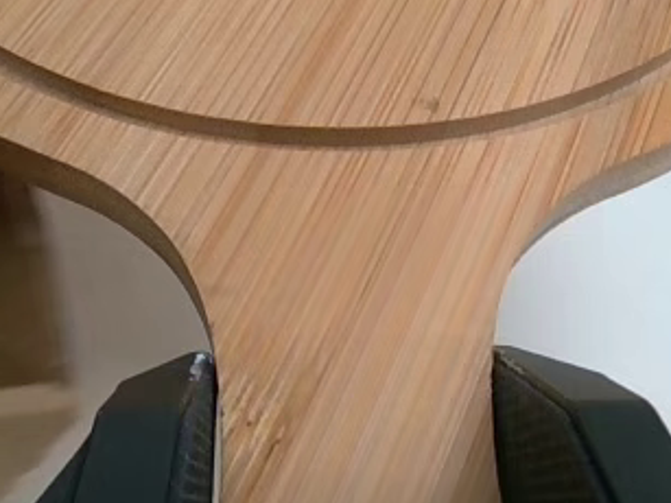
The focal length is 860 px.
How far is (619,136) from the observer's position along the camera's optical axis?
4.91 inches

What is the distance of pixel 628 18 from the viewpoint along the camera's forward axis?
13.4cm

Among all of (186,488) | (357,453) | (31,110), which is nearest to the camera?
(186,488)

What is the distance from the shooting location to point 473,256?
0.366 ft

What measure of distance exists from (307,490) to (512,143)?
58 millimetres

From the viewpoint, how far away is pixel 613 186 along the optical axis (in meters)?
0.128

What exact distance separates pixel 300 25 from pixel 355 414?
6.1 cm

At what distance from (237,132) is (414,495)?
0.183 ft

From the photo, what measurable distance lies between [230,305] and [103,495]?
40 mm

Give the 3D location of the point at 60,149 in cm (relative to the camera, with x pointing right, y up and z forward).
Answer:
(-3.8, 1.4, 11.5)

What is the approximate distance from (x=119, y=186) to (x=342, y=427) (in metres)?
0.044

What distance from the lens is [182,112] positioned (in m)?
0.118

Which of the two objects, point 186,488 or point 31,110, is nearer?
point 186,488

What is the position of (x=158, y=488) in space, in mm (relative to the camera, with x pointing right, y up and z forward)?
(-15, -19, 68)

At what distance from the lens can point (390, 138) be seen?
0.396ft

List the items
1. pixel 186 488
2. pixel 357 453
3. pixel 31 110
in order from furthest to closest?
pixel 31 110 > pixel 357 453 > pixel 186 488

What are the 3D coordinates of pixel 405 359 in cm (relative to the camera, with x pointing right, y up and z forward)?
(0.8, -1.3, 10.2)

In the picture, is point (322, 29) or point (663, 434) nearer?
point (663, 434)

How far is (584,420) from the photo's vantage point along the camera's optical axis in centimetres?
7.6

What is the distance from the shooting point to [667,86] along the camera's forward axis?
0.426 feet

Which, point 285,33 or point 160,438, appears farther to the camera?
point 285,33

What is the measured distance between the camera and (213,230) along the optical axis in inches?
4.34

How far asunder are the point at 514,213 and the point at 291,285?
0.032 meters
